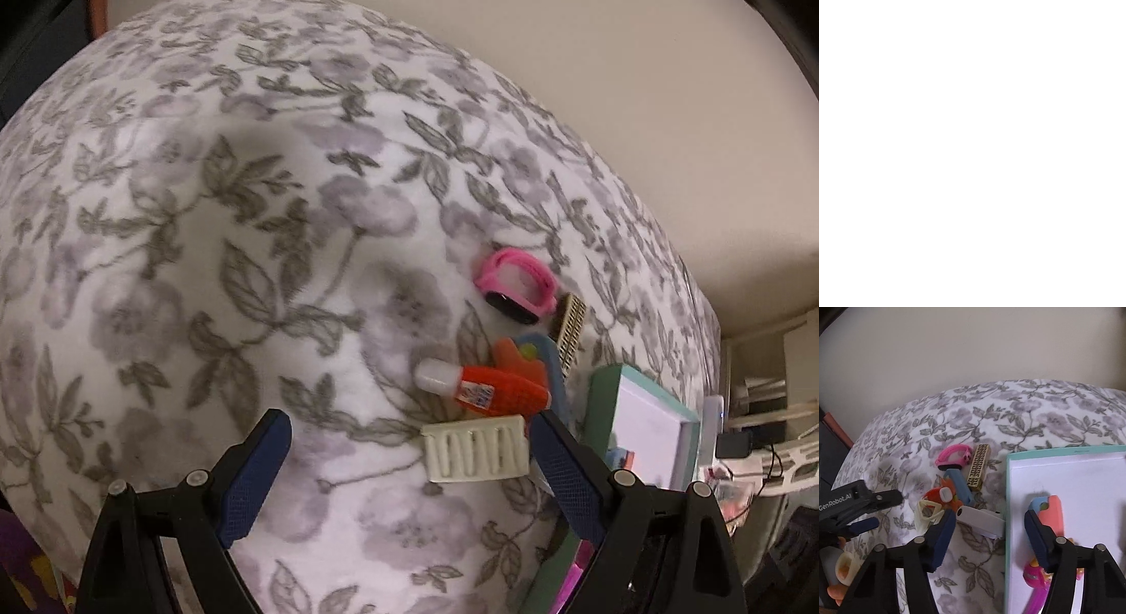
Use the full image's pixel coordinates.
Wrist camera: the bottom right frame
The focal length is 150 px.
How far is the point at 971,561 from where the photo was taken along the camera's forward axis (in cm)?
15.4

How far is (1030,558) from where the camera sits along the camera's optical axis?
13.1 cm

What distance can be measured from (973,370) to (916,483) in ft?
1.25

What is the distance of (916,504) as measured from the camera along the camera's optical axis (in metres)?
0.23

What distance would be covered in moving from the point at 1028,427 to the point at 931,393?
1.407 ft

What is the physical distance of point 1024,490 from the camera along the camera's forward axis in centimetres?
18.5

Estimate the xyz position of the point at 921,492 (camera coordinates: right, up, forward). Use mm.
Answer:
(-91, -55, 246)

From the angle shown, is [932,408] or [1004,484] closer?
[1004,484]

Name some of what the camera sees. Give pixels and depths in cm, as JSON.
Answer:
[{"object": "orange glue bottle", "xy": [943, 496], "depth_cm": 18.0}, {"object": "white floor", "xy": [1092, 484], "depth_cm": 15.0}, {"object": "pink toy", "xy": [1036, 576], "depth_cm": 9.1}, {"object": "blue bar", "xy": [962, 489], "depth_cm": 18.7}, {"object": "gold patterned block", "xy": [979, 470], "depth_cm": 21.5}, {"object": "floral bedspread", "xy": [1033, 411], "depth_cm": 27.3}]

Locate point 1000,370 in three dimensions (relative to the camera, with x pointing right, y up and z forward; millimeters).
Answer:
(78, 280, 382)

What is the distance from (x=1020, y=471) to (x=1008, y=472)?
0.03m

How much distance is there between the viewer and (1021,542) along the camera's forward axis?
0.15 metres

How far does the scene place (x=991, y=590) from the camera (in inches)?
4.80

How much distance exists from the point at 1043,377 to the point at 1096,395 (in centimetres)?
16.6

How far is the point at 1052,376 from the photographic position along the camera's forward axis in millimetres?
336

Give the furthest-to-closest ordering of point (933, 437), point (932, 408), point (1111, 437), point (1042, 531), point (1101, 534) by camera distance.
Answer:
point (932, 408) → point (933, 437) → point (1111, 437) → point (1101, 534) → point (1042, 531)

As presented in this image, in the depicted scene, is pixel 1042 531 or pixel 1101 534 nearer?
pixel 1042 531

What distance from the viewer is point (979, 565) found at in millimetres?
147
